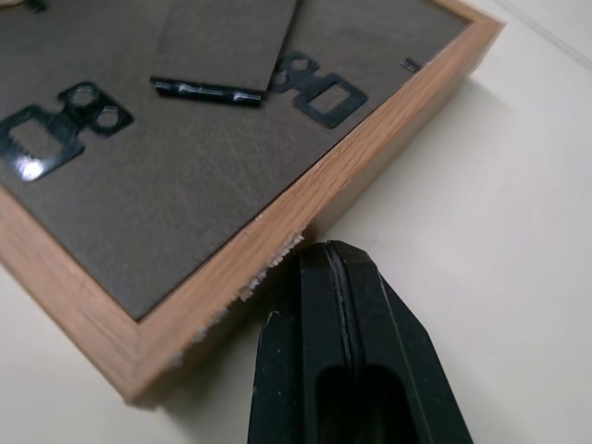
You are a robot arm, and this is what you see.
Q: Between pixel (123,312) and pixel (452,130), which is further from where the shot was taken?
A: The farther one is pixel (452,130).
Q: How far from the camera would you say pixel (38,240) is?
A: Roughly 7.1cm from the viewpoint.
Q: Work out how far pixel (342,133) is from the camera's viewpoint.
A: Roughly 9.5cm from the viewpoint.
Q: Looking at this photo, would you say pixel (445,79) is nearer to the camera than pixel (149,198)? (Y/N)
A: N
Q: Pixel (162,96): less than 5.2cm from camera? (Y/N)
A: N
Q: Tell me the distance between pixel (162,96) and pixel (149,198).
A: Somewhere around 3.3cm.
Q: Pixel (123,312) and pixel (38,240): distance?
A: Around 2.4cm, point to point.
